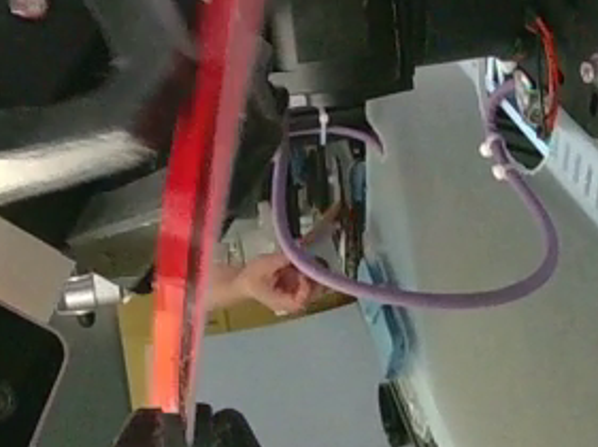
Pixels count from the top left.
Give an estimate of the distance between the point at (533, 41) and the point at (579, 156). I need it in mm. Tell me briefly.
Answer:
Approximately 62 millimeters.
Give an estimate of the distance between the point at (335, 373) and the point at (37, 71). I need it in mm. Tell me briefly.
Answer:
Approximately 3544 millimeters.
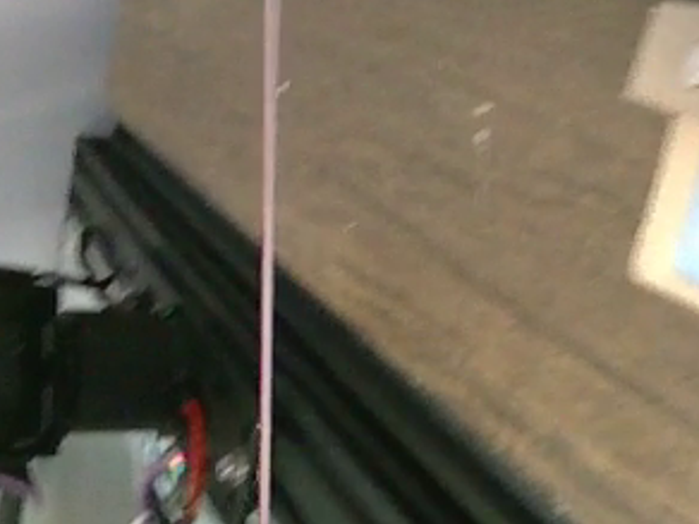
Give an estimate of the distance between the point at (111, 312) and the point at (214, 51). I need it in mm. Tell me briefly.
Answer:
Approximately 145 millimeters.
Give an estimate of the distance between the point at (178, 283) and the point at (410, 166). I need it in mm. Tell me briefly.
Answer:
Approximately 205 millimeters.
